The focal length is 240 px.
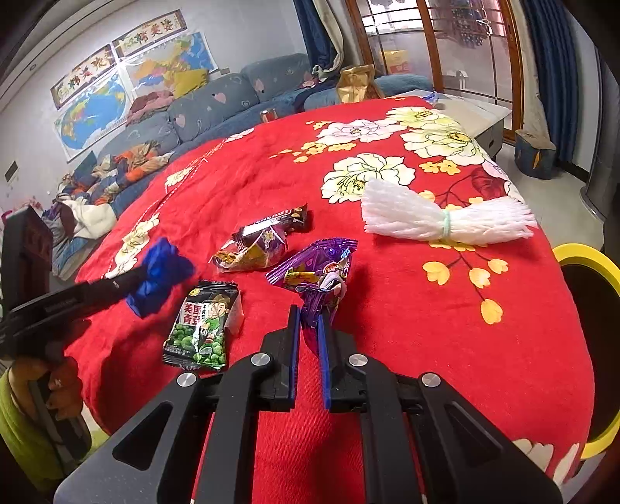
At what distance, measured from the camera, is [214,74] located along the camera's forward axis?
6.689 feet

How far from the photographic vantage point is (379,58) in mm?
1804

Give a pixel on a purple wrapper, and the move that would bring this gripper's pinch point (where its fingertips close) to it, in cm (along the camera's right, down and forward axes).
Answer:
[319,271], offset (0.6, -2.6, 1.3)

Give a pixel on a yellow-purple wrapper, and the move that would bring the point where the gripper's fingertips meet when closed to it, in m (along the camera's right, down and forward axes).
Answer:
(252,253), offset (-0.049, -0.037, 0.070)

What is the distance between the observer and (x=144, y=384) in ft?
0.48

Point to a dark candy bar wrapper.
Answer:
(279, 223)

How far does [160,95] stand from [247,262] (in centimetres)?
279.9

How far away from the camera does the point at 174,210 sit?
368mm

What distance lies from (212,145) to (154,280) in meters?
0.66

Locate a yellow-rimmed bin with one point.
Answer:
(588, 341)

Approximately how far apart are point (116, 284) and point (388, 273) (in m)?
0.21

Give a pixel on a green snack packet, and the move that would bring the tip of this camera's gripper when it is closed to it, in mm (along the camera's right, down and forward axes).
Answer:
(203, 323), offset (-81, 16, 34)

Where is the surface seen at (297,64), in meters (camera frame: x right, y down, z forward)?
(-0.129, -2.300, 2.198)

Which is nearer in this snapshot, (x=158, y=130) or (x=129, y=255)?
(x=129, y=255)

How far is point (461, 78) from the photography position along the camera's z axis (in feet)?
4.41

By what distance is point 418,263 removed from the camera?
157 millimetres

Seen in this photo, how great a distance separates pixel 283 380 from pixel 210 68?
10.258 feet

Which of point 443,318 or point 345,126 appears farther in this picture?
point 345,126

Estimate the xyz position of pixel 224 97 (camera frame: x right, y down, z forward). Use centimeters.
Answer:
(-88.1, -165.1, 200.3)

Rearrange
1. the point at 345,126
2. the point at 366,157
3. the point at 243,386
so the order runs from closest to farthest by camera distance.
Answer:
the point at 243,386 → the point at 366,157 → the point at 345,126

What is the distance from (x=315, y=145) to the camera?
1.188 ft

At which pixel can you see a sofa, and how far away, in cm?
(217, 104), 199.2 cm

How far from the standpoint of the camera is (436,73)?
57.63 inches
